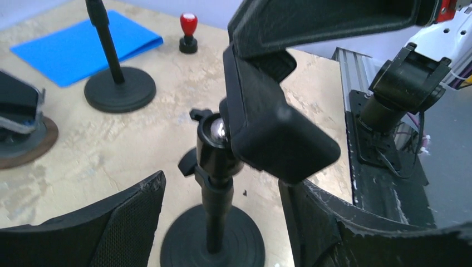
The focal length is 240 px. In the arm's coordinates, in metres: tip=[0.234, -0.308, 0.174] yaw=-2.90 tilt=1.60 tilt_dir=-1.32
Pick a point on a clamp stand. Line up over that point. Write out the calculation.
Clamp stand: pixel (214, 237)
Where the gripper would land: (226, 176)
Error right in the picture ≈ -0.003 m
Error up in the picture ≈ -0.001 m
Picture right, in the arm's axes = (cos(yaw), sin(yaw)) = (cos(-2.90), sin(-2.90)) = (-0.971, -0.239)
Picture up, in the arm's axes = (-sin(yaw), cos(yaw)) = (0.239, -0.971)
Move = error right × picture right + error up × picture up = -0.003 × (-0.971, -0.239) + (-0.001) × (0.239, -0.971) = (0.003, 0.002) m
Target = tip + move = (0.234, -0.308) + (0.003, 0.002) = (0.237, -0.306) m
Length of the move = √(0.003² + 0.002²) = 0.004 m
Lined up already (within 0.02 m)? 0.004 < 0.02, so yes
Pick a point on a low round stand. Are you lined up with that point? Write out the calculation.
Low round stand: pixel (23, 147)
Where the gripper would land: (226, 176)
Error right in the picture ≈ -0.252 m
Error up in the picture ≈ 0.114 m
Picture right, in the arm's axes = (cos(yaw), sin(yaw)) = (cos(-2.90), sin(-2.90)) = (-0.971, -0.239)
Picture up, in the arm's axes = (-sin(yaw), cos(yaw)) = (0.239, -0.971)
Move = error right × picture right + error up × picture up = -0.252 × (-0.971, -0.239) + 0.114 × (0.239, -0.971) = (0.272, -0.050) m
Target = tip + move = (0.234, -0.308) + (0.272, -0.050) = (0.506, -0.358) m
Length of the move = √(0.272² + (-0.050)²) = 0.277 m
Lined up (within 0.02 m)? 0.277 ≥ 0.02, so no
